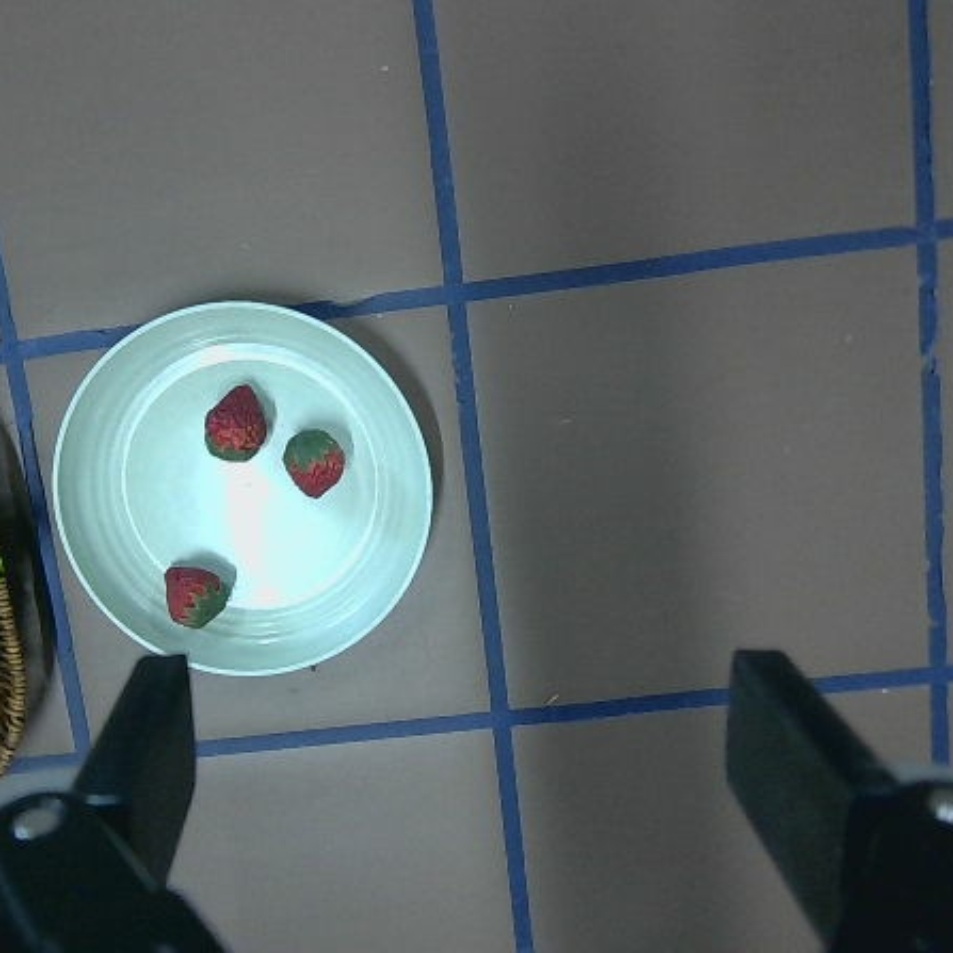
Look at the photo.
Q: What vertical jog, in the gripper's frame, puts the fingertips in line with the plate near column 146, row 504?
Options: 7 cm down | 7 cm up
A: 7 cm down
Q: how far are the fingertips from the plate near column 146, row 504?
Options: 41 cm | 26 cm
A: 41 cm
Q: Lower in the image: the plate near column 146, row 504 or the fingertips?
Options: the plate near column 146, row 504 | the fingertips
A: the fingertips
